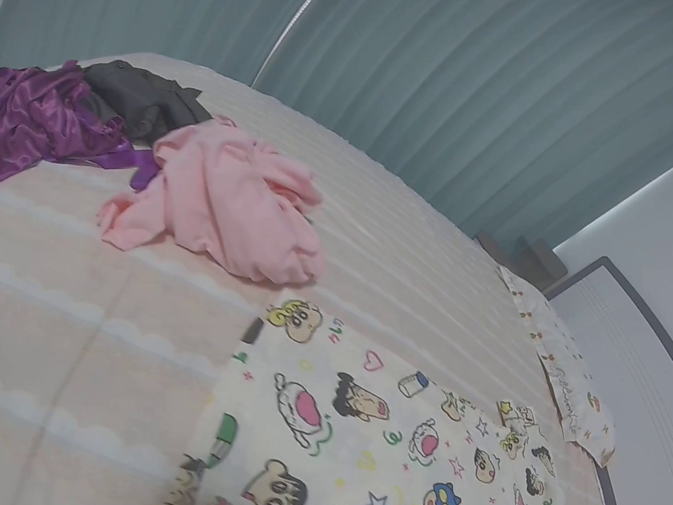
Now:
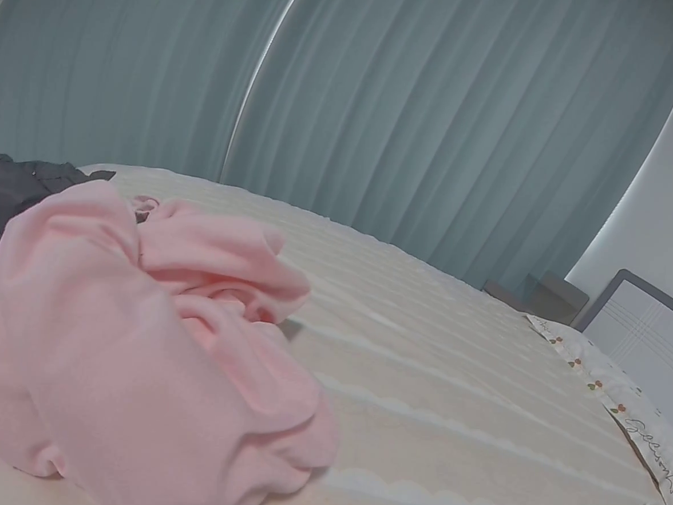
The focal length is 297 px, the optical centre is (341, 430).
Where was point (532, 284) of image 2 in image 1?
[522, 246]
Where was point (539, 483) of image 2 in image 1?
[435, 344]
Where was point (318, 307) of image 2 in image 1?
[322, 212]
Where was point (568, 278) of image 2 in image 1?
[556, 250]
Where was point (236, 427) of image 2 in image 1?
[292, 242]
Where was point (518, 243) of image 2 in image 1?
[518, 205]
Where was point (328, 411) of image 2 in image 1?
[322, 253]
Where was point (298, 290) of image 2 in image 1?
[316, 201]
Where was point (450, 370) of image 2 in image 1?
[400, 272]
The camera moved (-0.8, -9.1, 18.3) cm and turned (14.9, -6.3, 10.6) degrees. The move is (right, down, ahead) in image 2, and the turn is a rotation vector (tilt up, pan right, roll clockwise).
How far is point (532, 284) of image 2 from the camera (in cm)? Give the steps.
Match in image 1: (522, 246)
Lens distortion: too large to triangulate
Estimated depth ≈ 130.5 cm
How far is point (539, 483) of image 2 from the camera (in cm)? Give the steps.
Match in image 1: (435, 344)
Lens distortion: too large to triangulate
Estimated depth ≈ 22.5 cm
